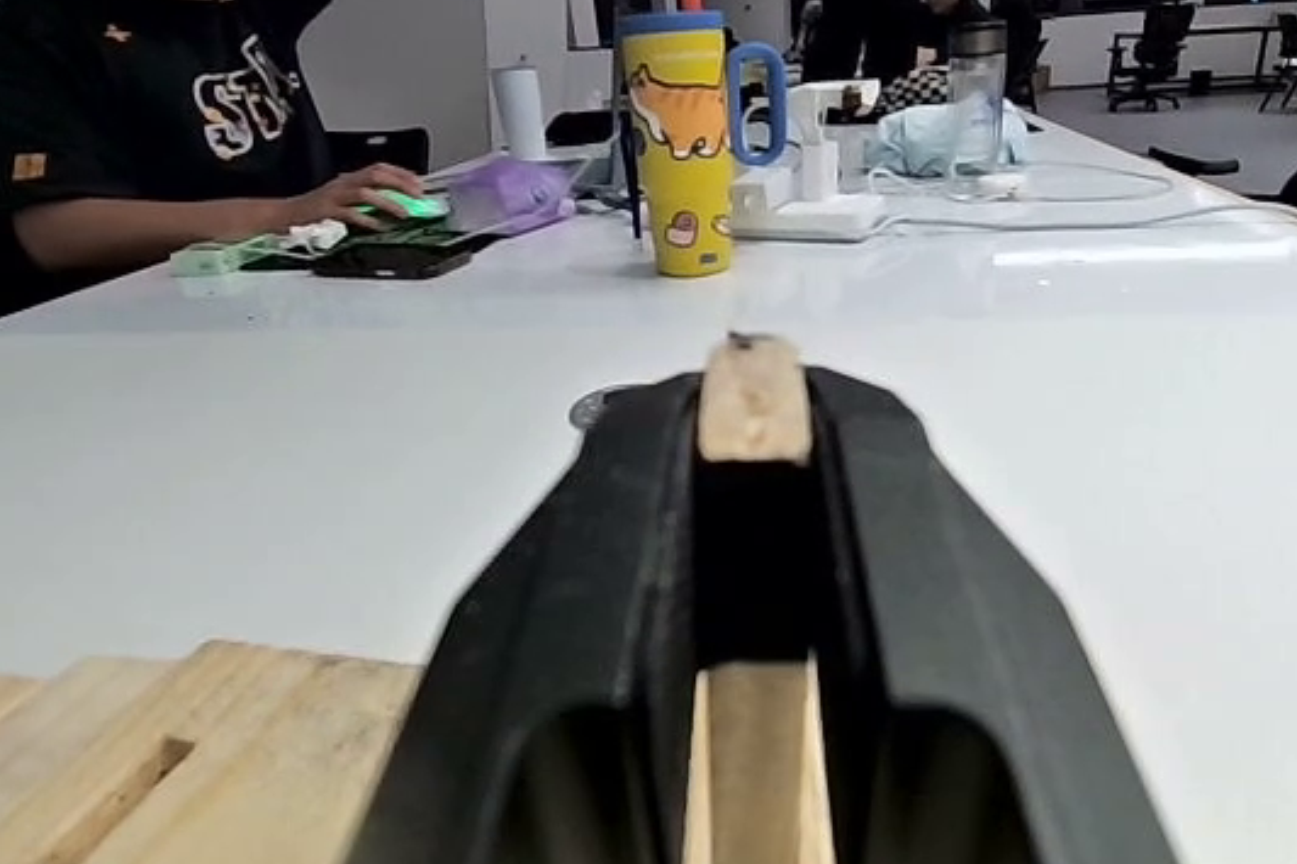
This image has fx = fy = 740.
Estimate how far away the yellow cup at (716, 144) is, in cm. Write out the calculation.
Actual span ≈ 16.6 cm
Opposite edges: (694, 13), (732, 236)
Span in the image = √((732 - 694)² + (236 - 13)²) = 226 px
Depth = focal length · actual span / span in the image = 740 · 16.6 / 226 = 54.4 cm
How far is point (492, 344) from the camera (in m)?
0.466
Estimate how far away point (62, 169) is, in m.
0.845
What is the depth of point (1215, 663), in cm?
20.8
